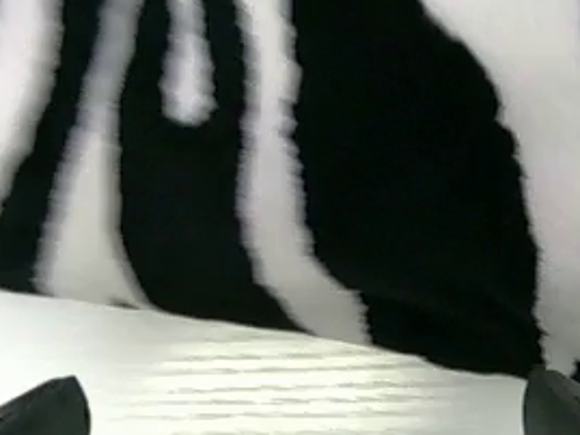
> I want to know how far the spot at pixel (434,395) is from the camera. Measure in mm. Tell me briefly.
237 mm from the camera.
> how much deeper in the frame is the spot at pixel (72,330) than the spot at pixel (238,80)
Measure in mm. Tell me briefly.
Approximately 65 mm.
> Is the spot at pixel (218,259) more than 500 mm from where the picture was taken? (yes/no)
no
